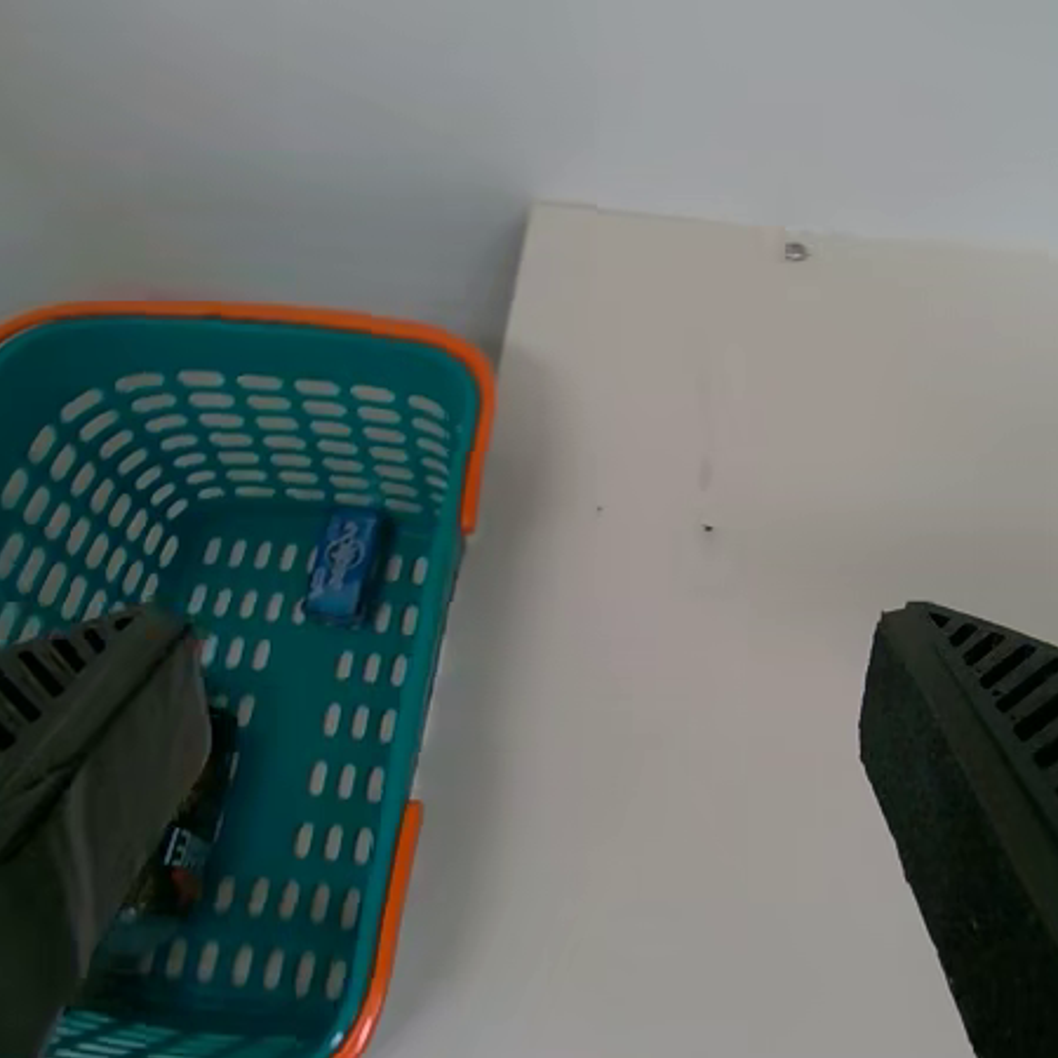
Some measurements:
<question>which way must the basket near 130,452 travel sideways to end up centred in the photo?
(A) right
(B) left</question>
<answer>(A) right</answer>
<question>The small blue package is the target. Which way does the basket near 130,452 have to move in the image to reach it, right or left?
(A) right
(B) left</question>
<answer>(A) right</answer>
<question>Is the width of the small blue package under 0.86 inches?
(A) No
(B) Yes</question>
<answer>(A) No</answer>
